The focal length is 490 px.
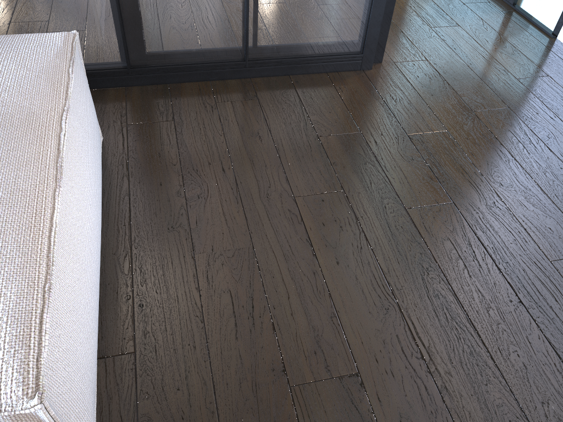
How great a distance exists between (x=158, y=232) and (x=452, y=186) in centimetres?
86

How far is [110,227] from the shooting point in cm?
126

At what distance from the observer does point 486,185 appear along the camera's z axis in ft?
4.82

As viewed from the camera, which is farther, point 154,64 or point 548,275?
point 154,64

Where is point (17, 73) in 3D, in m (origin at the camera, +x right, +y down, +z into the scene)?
(-0.58, -0.31, 1.07)

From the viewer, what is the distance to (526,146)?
1.63 meters

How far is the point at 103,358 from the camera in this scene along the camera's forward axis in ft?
3.32

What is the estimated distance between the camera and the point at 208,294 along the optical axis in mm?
1136

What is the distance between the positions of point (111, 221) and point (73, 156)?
12.6 inches

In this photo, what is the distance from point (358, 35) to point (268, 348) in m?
1.27

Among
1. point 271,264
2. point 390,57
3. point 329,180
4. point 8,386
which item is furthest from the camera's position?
point 390,57

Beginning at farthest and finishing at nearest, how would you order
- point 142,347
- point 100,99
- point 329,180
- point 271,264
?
1. point 100,99
2. point 329,180
3. point 271,264
4. point 142,347

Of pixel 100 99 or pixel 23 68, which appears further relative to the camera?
pixel 100 99

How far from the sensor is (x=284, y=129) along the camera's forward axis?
63.4 inches

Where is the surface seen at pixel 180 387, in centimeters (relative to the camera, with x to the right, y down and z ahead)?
(-20, 35, 98)

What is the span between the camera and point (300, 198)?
1385mm

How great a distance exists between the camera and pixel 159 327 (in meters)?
1.07

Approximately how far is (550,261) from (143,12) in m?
1.42

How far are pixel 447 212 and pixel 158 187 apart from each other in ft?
2.69

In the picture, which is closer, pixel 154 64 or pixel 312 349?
pixel 312 349

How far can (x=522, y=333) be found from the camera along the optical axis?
3.65ft

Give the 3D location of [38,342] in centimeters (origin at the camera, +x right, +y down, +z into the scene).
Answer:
(-33, 17, 66)

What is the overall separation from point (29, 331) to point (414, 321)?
798 mm
